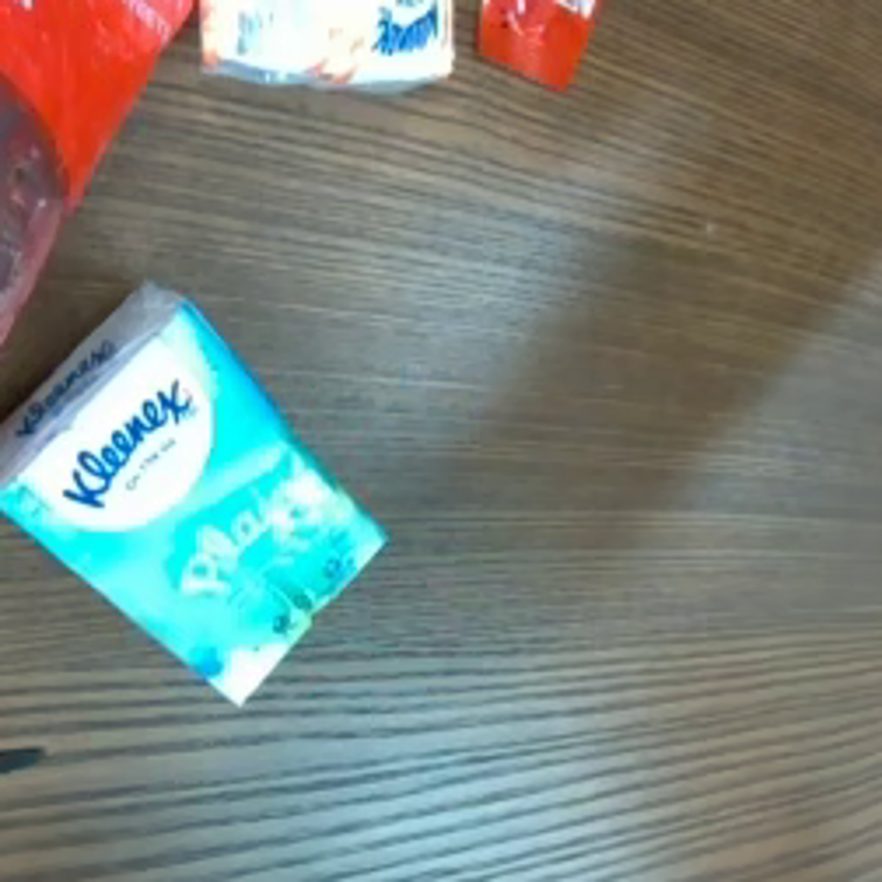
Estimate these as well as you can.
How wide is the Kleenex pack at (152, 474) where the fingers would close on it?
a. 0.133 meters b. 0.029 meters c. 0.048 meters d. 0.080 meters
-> c. 0.048 meters
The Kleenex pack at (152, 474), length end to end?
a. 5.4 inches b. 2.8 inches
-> b. 2.8 inches
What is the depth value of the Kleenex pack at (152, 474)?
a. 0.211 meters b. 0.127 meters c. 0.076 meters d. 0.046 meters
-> a. 0.211 meters
